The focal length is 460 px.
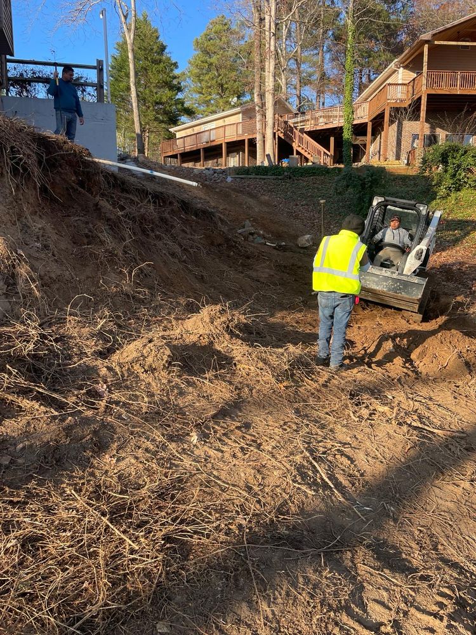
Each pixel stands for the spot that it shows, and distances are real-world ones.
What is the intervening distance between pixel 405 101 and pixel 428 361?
23.4 m

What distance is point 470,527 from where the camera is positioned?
3.35 metres

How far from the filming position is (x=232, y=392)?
486 cm

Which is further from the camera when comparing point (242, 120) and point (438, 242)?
point (242, 120)

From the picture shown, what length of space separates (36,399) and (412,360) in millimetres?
5101

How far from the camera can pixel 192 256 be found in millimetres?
9570

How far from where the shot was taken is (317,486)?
360 cm

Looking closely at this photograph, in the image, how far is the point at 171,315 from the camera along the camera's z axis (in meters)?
6.34

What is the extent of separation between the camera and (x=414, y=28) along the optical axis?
36.6 metres

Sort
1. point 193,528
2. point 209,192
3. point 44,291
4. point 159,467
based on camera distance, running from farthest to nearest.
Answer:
1. point 209,192
2. point 44,291
3. point 159,467
4. point 193,528

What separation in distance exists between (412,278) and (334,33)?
124 feet

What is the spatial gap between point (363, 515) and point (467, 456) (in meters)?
1.53

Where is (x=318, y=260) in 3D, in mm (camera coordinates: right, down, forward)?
(994, -711, 5719)

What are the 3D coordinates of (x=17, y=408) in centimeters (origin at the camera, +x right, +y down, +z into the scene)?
(-185, 76, 387)

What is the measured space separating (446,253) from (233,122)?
26.1 meters

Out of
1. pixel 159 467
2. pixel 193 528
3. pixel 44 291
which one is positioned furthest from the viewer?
pixel 44 291

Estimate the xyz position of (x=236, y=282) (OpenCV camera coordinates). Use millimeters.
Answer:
(-32, -703, 9383)

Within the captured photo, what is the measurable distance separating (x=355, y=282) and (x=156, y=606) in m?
4.12

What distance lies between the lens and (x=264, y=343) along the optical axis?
623 centimetres

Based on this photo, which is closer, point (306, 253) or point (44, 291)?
point (44, 291)

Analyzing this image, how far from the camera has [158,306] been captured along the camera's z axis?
6.48 meters

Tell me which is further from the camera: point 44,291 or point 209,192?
point 209,192

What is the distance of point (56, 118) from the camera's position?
9898 millimetres
